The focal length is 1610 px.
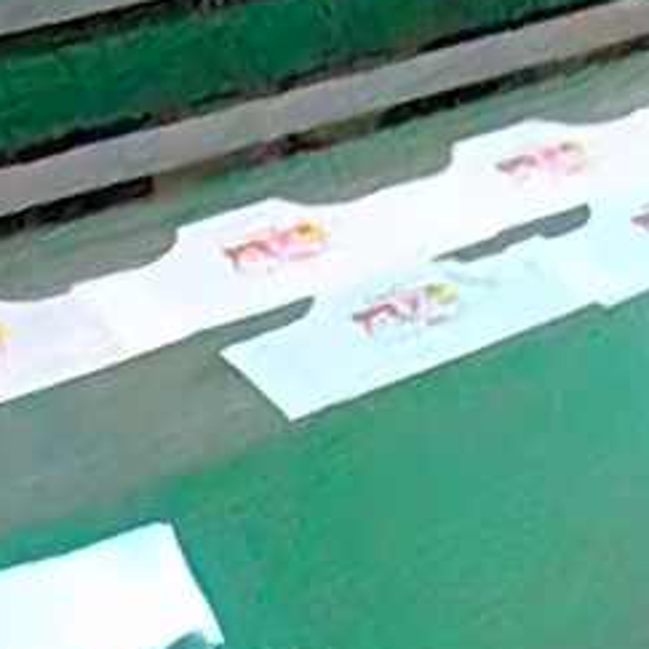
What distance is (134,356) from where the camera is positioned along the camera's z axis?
3.741 feet

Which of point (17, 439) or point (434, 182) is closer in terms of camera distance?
point (17, 439)

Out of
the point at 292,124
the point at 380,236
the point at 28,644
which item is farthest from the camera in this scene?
the point at 292,124

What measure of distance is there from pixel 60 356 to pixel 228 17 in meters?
0.656

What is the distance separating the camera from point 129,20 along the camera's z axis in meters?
1.725

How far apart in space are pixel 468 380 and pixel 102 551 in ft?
0.910

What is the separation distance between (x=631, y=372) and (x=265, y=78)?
30.27 inches

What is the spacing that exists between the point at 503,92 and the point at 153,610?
85.5 cm

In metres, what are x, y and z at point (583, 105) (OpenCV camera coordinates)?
(0.246, -0.206, 1.545)

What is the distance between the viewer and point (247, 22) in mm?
1691

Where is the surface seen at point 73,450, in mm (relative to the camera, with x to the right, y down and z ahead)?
(-175, 88, 1125)

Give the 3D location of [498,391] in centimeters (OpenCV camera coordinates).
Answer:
(11.0, 4.2, 101.9)

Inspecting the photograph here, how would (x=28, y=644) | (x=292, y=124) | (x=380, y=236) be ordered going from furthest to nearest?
(x=292, y=124), (x=380, y=236), (x=28, y=644)

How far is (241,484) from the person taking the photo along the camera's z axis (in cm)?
98.6

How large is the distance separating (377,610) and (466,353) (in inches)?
11.96

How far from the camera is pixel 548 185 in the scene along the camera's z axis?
1.337 metres

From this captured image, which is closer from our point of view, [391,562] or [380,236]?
[391,562]

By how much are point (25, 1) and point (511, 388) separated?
3.403ft

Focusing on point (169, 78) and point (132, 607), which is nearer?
point (132, 607)

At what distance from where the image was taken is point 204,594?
883 mm

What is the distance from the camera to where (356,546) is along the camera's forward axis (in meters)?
0.909

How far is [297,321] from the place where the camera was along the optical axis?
1.168m

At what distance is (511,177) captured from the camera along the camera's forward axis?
1.368 metres
